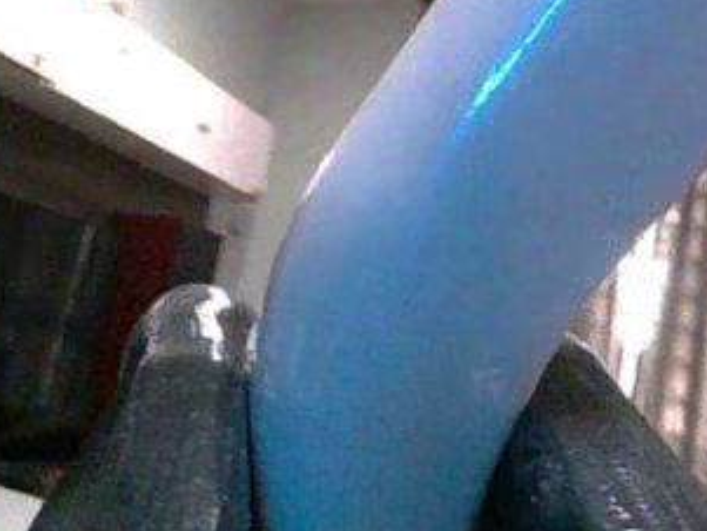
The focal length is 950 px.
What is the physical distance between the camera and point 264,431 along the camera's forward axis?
70mm

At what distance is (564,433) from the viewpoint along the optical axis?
0.220 ft

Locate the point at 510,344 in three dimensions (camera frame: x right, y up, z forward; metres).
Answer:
(0.011, -0.005, 0.066)

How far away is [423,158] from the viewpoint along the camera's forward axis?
0.210 feet

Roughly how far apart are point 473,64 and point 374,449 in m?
0.027

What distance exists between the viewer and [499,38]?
0.064 m

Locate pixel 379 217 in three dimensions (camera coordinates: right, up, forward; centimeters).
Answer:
(0.2, 0.3, 6.5)

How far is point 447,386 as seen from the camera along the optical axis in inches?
2.58

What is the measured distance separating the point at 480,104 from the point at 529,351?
0.017 meters

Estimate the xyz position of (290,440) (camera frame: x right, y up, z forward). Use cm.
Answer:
(-0.5, -1.3, 6.8)

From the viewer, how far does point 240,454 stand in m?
0.066

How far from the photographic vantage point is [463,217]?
0.063m

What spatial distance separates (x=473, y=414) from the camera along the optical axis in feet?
0.218

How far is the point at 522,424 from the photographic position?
0.070 m
